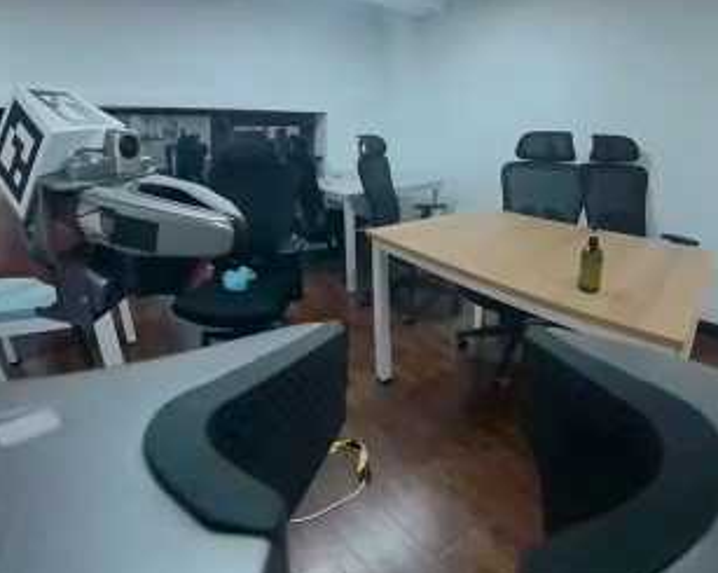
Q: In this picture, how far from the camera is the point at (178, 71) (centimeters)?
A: Roughly 191.4 centimeters.
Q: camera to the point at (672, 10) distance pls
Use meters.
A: Roughly 0.824 meters.
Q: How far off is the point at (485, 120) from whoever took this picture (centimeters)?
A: Roughly 192.6 centimeters.
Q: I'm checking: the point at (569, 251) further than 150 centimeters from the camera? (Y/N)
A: N.
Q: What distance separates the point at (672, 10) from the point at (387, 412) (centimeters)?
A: Roughly 206.4 centimeters.
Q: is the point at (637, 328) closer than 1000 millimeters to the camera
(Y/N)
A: Y.
